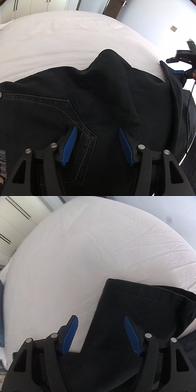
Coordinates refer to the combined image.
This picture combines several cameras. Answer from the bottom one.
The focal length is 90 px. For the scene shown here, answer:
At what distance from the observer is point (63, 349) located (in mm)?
67

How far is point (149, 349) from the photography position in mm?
58

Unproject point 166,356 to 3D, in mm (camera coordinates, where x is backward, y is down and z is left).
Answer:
(-51, 55, -59)

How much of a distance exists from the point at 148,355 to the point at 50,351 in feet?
0.253

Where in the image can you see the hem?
(149, 297)

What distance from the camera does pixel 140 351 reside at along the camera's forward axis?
62 mm

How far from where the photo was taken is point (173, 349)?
50 millimetres

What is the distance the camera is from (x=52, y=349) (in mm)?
60

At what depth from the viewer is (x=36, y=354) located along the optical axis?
0.190ft

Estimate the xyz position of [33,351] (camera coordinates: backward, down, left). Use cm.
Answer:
(-5.5, 5.0, 5.8)

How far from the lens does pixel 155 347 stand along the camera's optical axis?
5.8cm

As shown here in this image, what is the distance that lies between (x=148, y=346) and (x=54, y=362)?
7.6 cm

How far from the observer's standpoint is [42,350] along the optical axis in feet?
0.210
